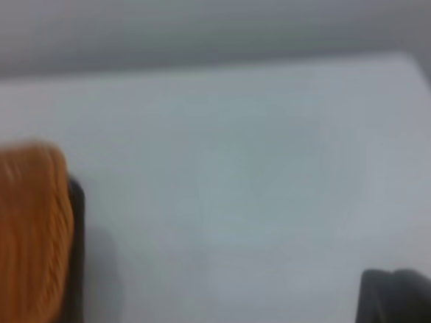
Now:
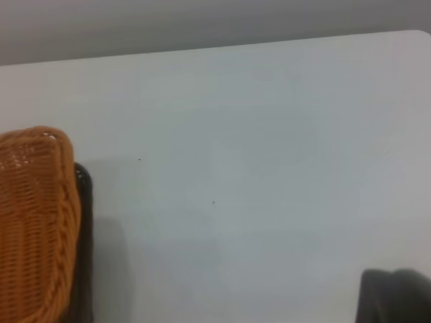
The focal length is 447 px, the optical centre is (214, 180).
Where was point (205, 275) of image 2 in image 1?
[193, 283]
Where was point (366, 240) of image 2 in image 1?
[346, 251]
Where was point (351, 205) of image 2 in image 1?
[333, 217]
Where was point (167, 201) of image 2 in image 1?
[157, 212]
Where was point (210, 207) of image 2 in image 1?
[198, 217]
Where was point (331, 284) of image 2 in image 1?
[312, 292]
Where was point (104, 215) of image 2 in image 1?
[96, 225]
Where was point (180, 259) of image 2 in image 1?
[168, 268]
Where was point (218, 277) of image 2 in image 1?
[205, 285]
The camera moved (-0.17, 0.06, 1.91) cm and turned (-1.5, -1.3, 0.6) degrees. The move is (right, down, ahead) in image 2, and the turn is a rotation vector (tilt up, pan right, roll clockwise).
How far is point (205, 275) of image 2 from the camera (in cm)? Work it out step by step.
In image 1: (193, 283)
Lens distortion: small
Without the rotation = (193, 283) rotated by (1.5, 1.3, -0.6) degrees = (204, 271)
Parallax in y = 271 − 275 = -4 px, too small to triangulate
Depth by eye ≈ 42.0 cm
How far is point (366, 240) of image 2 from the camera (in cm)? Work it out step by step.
In image 1: (346, 251)
Lens distortion: small
Without the rotation = (346, 251) rotated by (1.5, 1.3, -0.6) degrees = (357, 238)
Parallax in x = 357 − 366 = -9 px, too small to triangulate
Depth by eye ≈ 43.2 cm
